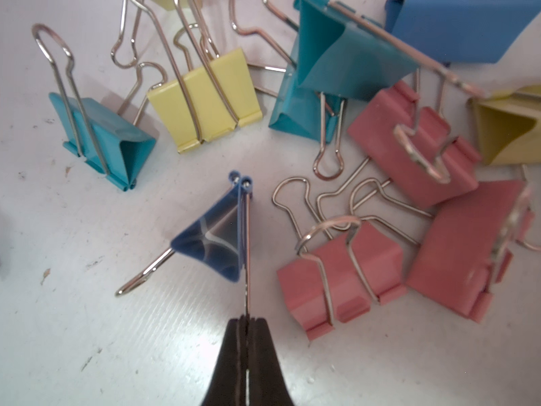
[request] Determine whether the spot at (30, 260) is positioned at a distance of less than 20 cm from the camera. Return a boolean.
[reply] True
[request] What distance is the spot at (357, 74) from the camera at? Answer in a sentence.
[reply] I'd estimate 9.8 cm.
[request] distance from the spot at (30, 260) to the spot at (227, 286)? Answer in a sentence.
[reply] It comes to 12.4 cm.
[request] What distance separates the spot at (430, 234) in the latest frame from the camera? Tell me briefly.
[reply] Somewhere near 10.8 cm.
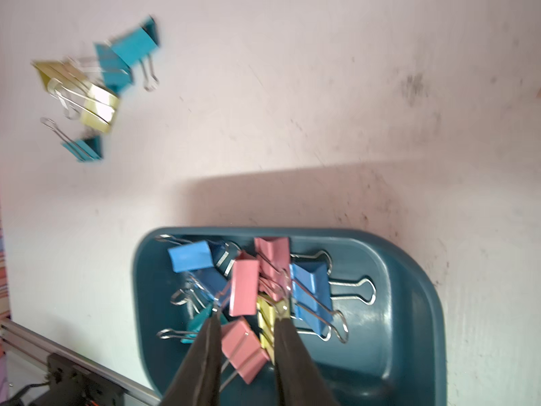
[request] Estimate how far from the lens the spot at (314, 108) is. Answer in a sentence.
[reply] Its depth is about 21.0 cm.
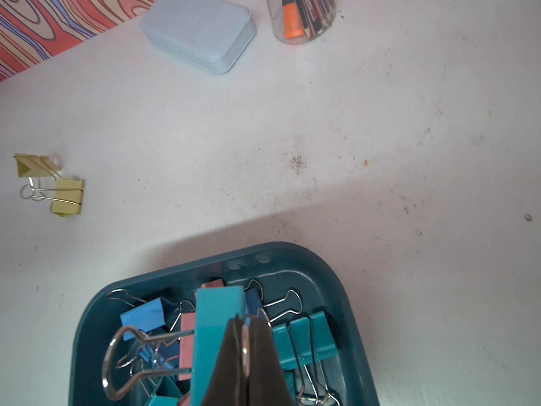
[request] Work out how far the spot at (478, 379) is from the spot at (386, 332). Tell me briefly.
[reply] Just about 6.3 cm.
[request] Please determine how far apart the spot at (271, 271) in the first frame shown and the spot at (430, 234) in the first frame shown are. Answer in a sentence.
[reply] I get 7.5 cm.
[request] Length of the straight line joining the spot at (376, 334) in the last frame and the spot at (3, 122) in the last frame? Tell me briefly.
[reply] Around 76.0 cm, point to point.
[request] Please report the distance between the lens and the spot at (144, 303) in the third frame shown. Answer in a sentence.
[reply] The camera is 23.2 cm from the spot at (144, 303) in the third frame shown.
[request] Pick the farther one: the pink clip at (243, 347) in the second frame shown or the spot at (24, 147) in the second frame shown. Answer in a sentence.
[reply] The farther one is the spot at (24, 147) in the second frame shown.
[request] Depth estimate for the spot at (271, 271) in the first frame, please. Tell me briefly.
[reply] Around 12.0 cm.
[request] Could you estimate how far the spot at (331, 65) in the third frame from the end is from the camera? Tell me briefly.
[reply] 9.2 cm from the camera.
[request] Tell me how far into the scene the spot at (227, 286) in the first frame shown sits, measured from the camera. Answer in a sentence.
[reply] I'd say 12.1 cm.
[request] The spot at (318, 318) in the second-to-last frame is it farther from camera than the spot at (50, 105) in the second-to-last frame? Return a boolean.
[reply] False
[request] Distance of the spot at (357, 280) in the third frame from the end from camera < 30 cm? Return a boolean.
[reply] True
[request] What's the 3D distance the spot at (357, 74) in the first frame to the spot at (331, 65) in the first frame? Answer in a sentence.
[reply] It's about 1.3 cm.
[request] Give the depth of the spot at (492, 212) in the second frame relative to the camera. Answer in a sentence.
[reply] That's 17.6 cm.
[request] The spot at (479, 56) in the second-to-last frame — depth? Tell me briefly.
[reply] Depth: 17.2 cm.
